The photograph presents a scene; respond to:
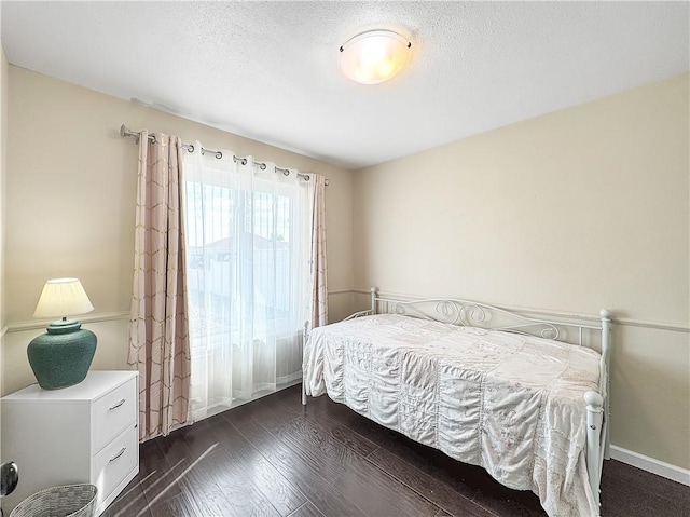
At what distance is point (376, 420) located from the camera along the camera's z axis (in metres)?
2.09

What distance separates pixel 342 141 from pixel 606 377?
2.72 metres

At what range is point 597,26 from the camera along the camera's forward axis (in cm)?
139

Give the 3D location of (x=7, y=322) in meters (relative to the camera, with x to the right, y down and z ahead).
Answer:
(-1.98, 0.37, 1.66)

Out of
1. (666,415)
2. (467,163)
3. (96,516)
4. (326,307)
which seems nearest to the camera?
(96,516)

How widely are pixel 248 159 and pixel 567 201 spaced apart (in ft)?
8.68

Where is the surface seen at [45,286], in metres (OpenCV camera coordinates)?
(-1.64, 0.15, 1.56)

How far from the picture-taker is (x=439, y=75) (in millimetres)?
1771

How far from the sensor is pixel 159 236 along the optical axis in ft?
6.77

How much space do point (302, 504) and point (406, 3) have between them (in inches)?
101

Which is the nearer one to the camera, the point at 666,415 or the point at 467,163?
the point at 666,415

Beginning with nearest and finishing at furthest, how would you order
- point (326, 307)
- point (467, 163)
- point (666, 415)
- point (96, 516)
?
point (96, 516) < point (666, 415) < point (467, 163) < point (326, 307)

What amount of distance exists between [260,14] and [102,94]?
4.71 feet

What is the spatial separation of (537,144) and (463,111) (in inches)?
26.4

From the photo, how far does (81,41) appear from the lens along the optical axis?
4.97ft

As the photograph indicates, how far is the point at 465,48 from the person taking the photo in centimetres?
154

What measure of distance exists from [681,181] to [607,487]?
1.91 meters

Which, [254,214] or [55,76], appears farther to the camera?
[254,214]

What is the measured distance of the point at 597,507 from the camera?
121 centimetres

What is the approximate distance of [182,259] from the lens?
7.13 feet

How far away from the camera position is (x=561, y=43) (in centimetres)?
150

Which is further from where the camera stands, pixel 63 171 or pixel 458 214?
pixel 458 214

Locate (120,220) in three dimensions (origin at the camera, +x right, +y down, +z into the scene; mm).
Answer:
(-1610, -270, 2035)
